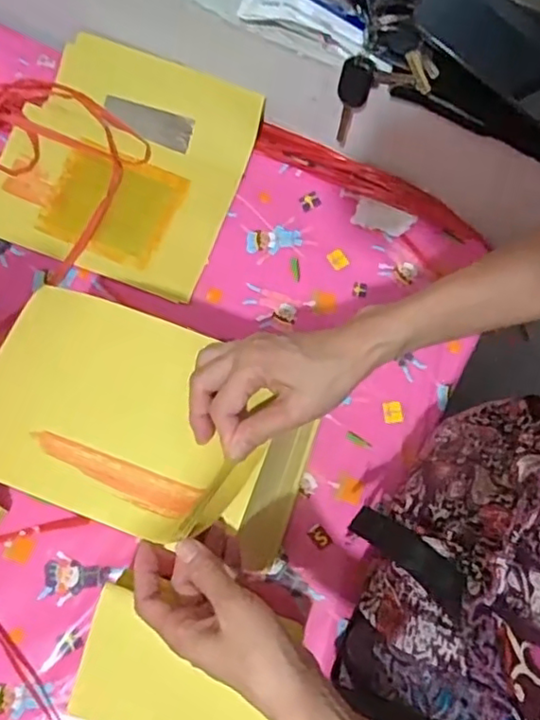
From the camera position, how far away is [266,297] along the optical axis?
2.152 feet

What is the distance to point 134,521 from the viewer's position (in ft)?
1.478

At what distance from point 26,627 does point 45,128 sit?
20.44 inches

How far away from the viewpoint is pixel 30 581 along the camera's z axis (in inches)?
22.02

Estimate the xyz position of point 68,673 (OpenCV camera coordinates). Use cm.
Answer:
(-17.8, 27.7, 53.9)

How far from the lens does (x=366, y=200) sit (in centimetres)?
67.7

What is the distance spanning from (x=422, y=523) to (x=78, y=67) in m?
0.606

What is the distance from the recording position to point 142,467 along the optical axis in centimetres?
46.5

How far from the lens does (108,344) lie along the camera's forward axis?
1.597 feet

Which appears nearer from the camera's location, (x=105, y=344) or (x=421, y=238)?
(x=105, y=344)

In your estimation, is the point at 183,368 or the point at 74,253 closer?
the point at 183,368

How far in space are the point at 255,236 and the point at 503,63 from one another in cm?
29.3

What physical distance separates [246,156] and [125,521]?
426 millimetres

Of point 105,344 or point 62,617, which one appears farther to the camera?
point 62,617

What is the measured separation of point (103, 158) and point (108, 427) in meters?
0.359

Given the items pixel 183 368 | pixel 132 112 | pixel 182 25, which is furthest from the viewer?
pixel 132 112

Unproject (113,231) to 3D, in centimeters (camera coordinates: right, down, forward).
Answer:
(-17.0, -13.9, 67.3)

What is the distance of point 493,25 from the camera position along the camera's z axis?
593 mm

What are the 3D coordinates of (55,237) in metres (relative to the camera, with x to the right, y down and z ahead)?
(-0.230, -0.132, 0.668)

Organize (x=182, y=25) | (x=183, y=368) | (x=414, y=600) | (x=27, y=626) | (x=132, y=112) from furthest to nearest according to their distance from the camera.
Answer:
(x=132, y=112)
(x=182, y=25)
(x=27, y=626)
(x=183, y=368)
(x=414, y=600)

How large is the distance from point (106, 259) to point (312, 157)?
250mm

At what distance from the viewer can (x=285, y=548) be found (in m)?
0.581

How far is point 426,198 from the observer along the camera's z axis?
26.50 inches
